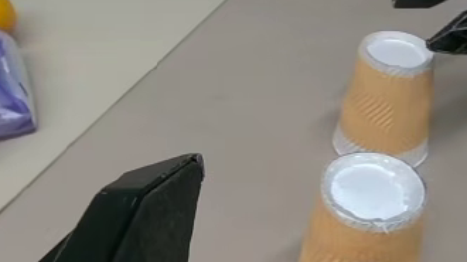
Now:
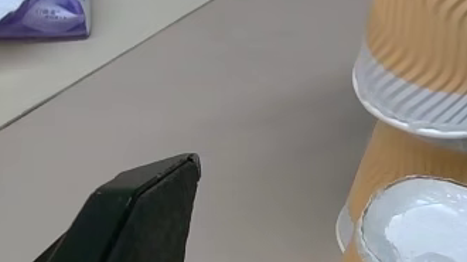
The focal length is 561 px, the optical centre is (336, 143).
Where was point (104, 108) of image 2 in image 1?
[63, 205]
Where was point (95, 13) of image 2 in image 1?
[39, 101]
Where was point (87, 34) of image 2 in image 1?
[34, 128]
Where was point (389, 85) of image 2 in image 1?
moved
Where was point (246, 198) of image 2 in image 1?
out of view
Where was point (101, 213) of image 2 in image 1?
on the gripper
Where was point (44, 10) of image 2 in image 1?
out of view
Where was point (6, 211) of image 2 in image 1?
out of view
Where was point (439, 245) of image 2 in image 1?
out of view
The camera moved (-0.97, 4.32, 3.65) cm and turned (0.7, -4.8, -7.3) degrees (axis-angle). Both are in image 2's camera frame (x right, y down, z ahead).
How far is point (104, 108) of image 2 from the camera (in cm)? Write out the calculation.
Match in image 1: (63, 205)
Lens distortion: small
With the camera's turn undone = (63, 205) rotated by (-0.7, 4.8, 7.3) degrees = (113, 178)
Parallax in y = 178 - 108 = 70 px
Pixels from centre = 178 - 143 = 35 px
Depth = (focal length * move down - pixels from centre * move ahead) / parallax = (561 * 4.32 - 35 * 3.65) / 70 = (2423.52 - 127.75) / 70 = 2295.77 / 70 = 32.8 cm
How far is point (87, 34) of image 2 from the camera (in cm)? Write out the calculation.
Match in image 1: (34, 128)
Lens distortion: small
With the camera's turn undone = (34, 128) rotated by (-0.7, 4.8, 7.3) degrees = (96, 102)
Parallax in y = 102 - 34 = 68 px
Pixels from centre = 102 - 143 = -41 px
Depth = (focal length * move down - pixels from centre * move ahead) / parallax = (561 * 4.32 - (-41) * 3.65) / 68 = (2423.52 - (-149.65)) / 68 = 2573.17 / 68 = 37.8 cm
